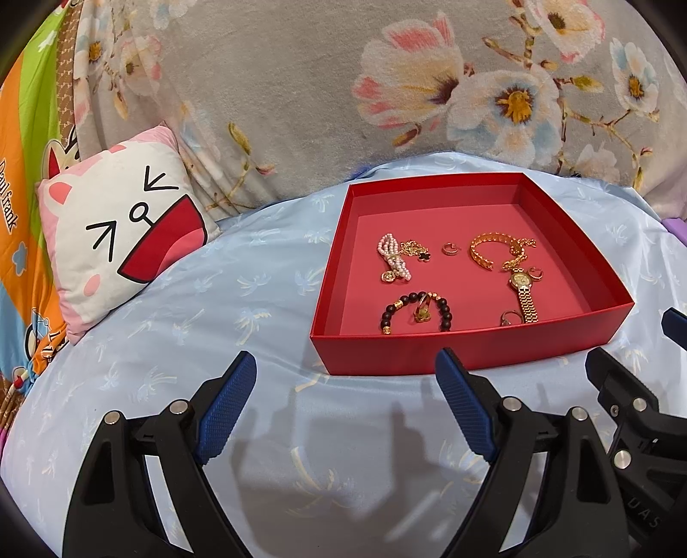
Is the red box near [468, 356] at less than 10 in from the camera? yes
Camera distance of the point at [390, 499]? The z-distance from the camera to the point at [390, 499] is 4.0 in.
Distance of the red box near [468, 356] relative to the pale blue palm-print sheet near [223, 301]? The real-world distance between the pale blue palm-print sheet near [223, 301] and the red box near [468, 356] is approximately 10.3 in.
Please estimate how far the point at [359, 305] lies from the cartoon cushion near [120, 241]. The point at [359, 305] and the cartoon cushion near [120, 241] are 15.4 in apart.
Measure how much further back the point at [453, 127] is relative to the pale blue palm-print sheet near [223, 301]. In this image, the point at [453, 127] is behind the pale blue palm-print sheet near [223, 301] by roughly 2.3 in.
